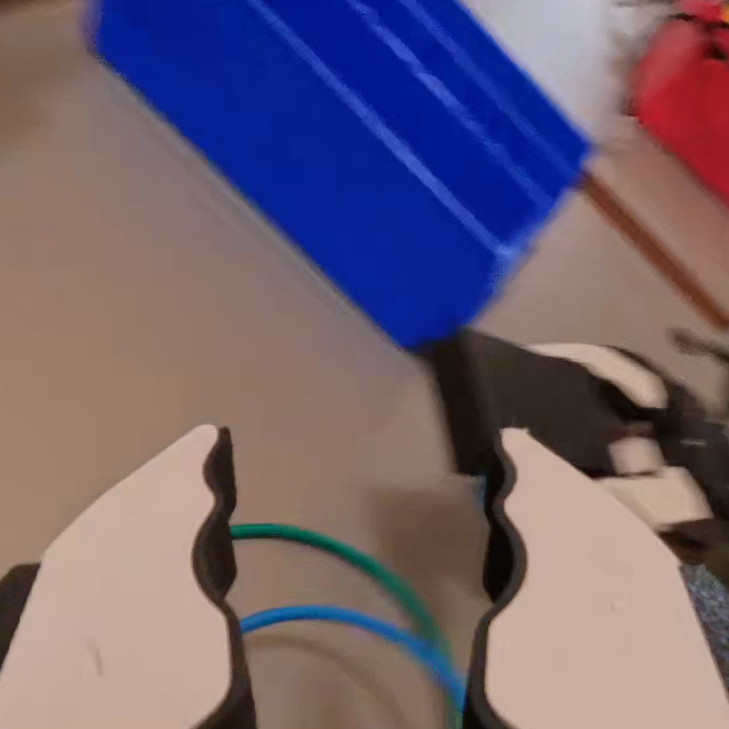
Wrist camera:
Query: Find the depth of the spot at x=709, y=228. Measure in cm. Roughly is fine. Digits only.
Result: 86
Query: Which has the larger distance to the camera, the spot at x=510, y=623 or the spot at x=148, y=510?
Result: spot at x=148, y=510
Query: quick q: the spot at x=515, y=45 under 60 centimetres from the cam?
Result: Nope.
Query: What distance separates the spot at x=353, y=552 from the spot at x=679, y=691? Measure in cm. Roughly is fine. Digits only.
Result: 27
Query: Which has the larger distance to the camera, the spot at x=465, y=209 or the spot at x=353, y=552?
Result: spot at x=465, y=209
